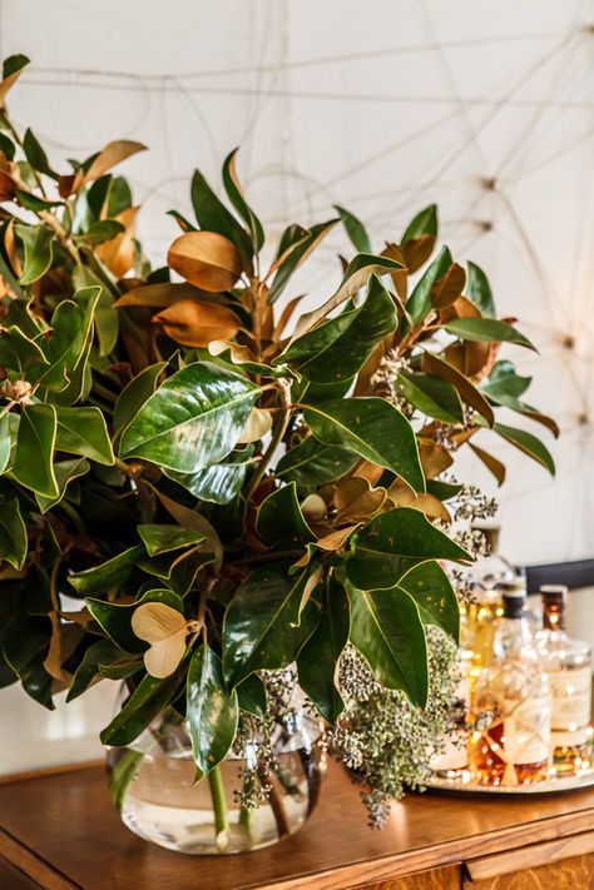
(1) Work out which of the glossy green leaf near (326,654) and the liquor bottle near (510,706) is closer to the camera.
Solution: glossy green leaf
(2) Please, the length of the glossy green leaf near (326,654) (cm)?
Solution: 14
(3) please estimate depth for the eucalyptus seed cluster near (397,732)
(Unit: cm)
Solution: 208
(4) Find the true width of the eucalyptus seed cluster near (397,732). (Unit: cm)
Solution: 14
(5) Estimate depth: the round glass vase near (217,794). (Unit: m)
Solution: 2.10
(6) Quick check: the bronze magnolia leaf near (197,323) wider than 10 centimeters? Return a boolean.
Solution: False
